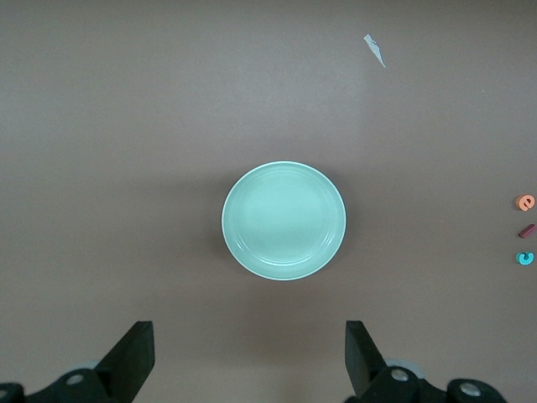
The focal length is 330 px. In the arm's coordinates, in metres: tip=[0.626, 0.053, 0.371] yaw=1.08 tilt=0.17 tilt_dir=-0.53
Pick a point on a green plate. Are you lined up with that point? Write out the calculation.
Green plate: at (284, 218)
Spot straight below the gripper: (265, 185)
Offset right in the picture ≈ 0.028 m
Offset up in the picture ≈ -0.057 m
Picture right, in the arm's axes = (cos(yaw), sin(yaw)) = (cos(1.08), sin(1.08)) = (0.471, 0.882)
Picture up, in the arm's axes = (-sin(yaw), cos(yaw)) = (-0.882, 0.471)
Move = offset right * picture right + offset up * picture up = 0.028 * (0.471, 0.882) + (-0.057) * (-0.882, 0.471) = (0.063, -0.002) m
New position = tip + move = (0.626, 0.053) + (0.063, -0.002) = (0.689, 0.051) m
Length of the move = sqrt(0.063^2 + (-0.002)^2) = 0.063 m
Lined up (within 0.02 m)? 0.063 >= 0.02, so no
